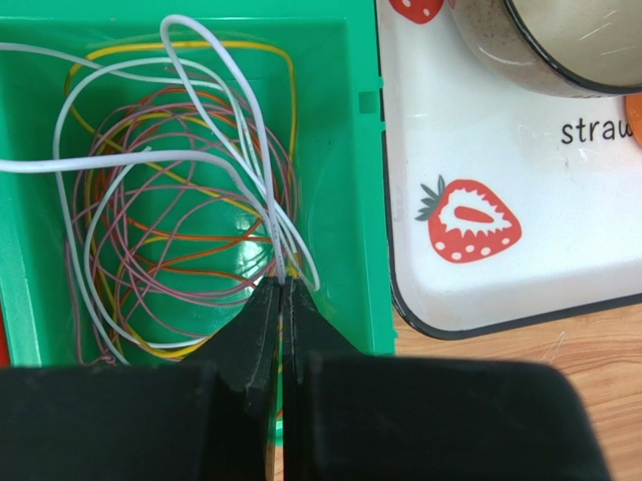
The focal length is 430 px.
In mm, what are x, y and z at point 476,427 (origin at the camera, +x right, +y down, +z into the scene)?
(11, 14, 33)

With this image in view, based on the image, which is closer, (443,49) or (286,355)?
(286,355)

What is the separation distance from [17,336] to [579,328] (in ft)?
1.00

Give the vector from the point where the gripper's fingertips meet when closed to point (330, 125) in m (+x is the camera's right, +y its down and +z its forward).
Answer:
(0.018, -0.058, 0.008)

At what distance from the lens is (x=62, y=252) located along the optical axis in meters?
0.14

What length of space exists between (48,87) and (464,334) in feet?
0.72

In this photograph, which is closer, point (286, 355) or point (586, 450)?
point (586, 450)

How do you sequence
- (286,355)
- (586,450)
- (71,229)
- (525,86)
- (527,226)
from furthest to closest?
(527,226), (525,86), (71,229), (286,355), (586,450)

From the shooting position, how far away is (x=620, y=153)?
27.5cm

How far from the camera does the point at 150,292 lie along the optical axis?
196mm

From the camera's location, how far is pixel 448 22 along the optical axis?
22.9 centimetres

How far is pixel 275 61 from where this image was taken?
0.16 metres

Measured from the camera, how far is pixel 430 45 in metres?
0.23

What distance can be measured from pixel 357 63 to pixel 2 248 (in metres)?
0.12

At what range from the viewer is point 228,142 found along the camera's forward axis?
183mm

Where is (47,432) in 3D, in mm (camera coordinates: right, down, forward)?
(-20, 14, 30)

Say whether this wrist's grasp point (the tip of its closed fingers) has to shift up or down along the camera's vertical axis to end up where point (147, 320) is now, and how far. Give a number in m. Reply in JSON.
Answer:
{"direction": "down", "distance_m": 0.021}

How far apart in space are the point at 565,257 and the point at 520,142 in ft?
0.25

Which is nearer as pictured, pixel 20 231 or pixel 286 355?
pixel 286 355

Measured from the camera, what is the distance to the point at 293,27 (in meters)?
0.14

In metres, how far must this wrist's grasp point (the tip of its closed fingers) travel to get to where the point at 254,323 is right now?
0.05

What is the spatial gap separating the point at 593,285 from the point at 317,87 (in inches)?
8.78

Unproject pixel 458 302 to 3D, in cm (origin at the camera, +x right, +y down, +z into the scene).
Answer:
(7.7, 3.5, 25.2)

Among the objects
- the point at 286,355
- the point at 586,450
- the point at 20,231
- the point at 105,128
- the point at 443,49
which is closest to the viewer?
the point at 586,450

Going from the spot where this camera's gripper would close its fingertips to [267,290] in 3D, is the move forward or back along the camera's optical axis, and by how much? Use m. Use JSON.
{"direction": "back", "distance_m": 0.019}

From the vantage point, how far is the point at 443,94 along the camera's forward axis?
9.18 inches

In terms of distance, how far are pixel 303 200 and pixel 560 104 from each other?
16.7 cm
